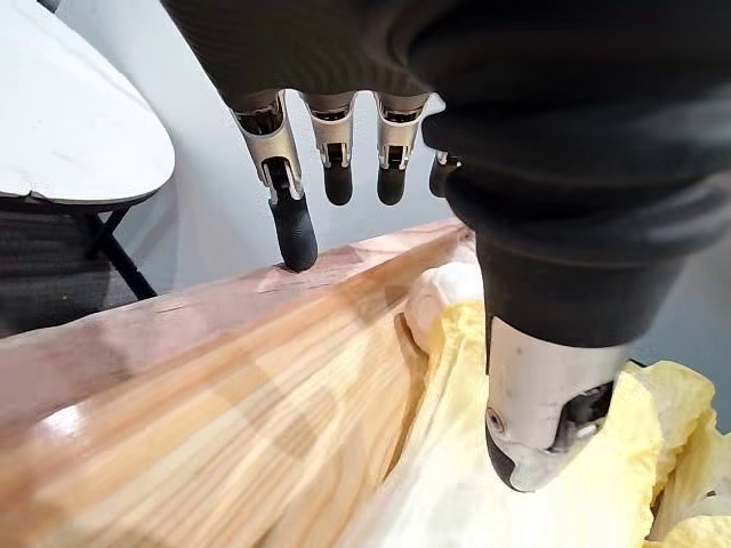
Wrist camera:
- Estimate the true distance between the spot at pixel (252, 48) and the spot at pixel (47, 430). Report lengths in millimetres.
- Somewhere around 104 millimetres.
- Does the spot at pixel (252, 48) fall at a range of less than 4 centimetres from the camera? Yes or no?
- no
